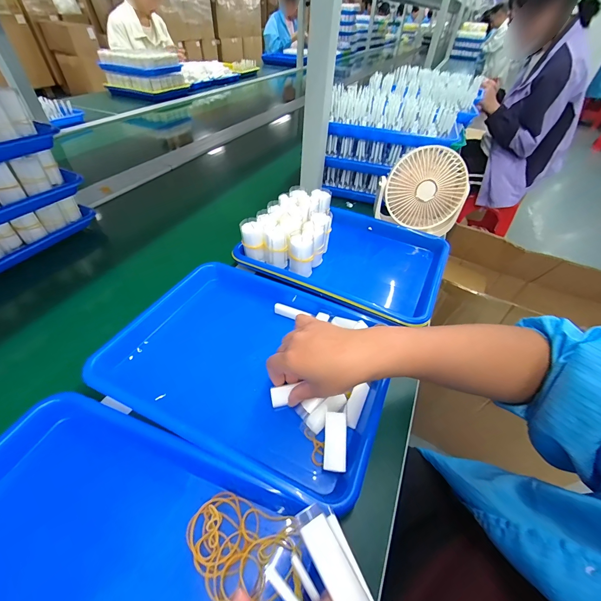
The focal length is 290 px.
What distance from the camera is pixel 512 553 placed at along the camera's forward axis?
22.8 cm

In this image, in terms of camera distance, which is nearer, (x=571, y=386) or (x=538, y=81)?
(x=571, y=386)

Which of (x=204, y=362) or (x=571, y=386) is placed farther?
(x=204, y=362)

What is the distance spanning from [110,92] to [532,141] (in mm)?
1801

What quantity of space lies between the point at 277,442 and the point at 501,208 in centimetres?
159.0

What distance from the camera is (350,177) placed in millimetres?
721

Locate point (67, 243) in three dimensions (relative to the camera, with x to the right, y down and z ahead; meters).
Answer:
(-0.464, -0.114, 0.584)

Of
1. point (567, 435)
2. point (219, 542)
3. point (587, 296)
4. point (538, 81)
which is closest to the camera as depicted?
point (567, 435)

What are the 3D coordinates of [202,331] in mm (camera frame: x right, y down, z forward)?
(-145, 46, 434)

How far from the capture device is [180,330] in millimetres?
428

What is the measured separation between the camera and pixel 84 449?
30.0cm

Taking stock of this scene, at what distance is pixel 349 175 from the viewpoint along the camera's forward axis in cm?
71.9

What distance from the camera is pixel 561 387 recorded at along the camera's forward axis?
0.806ft

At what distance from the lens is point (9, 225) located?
1.616ft

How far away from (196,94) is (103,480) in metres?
1.725

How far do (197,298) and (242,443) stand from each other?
9.22 inches

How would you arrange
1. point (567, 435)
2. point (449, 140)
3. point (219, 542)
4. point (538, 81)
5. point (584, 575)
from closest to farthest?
point (584, 575) < point (567, 435) < point (219, 542) < point (449, 140) < point (538, 81)

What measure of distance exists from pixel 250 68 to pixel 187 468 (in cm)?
212.0

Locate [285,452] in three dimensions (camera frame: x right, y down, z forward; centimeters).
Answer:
(-1.5, 16.0, 31.0)

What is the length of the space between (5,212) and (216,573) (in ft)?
1.884

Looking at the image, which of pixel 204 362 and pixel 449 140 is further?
pixel 449 140

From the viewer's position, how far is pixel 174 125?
1.409 metres

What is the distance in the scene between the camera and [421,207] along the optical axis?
56.3cm
